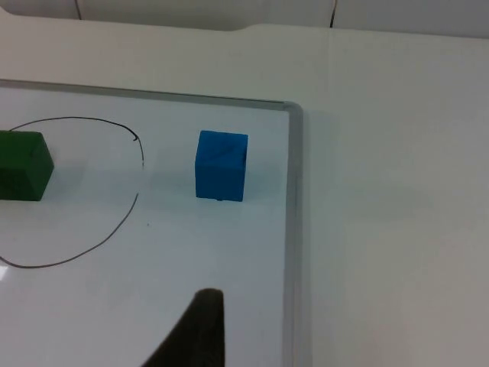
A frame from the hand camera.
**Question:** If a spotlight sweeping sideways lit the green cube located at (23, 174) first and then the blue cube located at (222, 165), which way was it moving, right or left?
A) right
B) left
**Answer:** A) right

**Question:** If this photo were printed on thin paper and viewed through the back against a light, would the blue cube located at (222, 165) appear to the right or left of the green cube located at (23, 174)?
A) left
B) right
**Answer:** A) left

